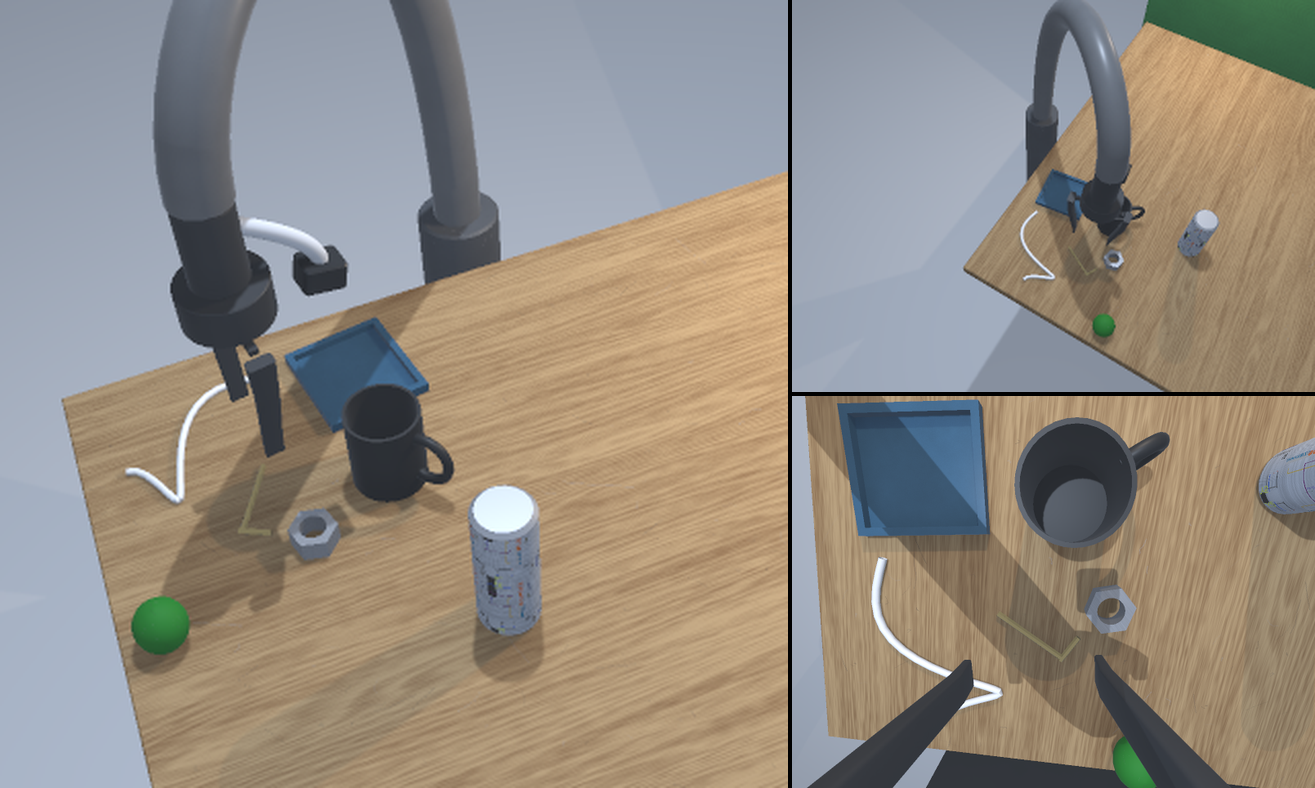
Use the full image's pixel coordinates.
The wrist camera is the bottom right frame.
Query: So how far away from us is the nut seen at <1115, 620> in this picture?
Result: around 232 mm
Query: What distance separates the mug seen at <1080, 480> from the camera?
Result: around 217 mm
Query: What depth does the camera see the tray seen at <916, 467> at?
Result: around 219 mm
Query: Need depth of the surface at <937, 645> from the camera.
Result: around 254 mm
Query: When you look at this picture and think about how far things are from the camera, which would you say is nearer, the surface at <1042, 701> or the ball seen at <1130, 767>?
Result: the ball seen at <1130, 767>
